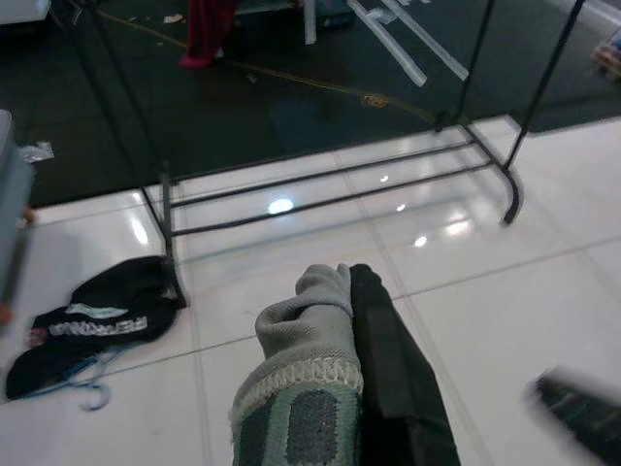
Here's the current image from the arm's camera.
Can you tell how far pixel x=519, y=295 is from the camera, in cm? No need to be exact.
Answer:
Somewhere near 102 cm.
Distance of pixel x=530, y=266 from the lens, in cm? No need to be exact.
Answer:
108 cm from the camera.
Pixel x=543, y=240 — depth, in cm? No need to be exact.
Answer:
Maybe 114 cm.
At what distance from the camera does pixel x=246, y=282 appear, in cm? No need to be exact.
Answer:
104 cm, roughly.
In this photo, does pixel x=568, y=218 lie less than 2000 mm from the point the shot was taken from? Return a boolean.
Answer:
True
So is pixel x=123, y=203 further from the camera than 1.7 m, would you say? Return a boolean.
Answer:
False
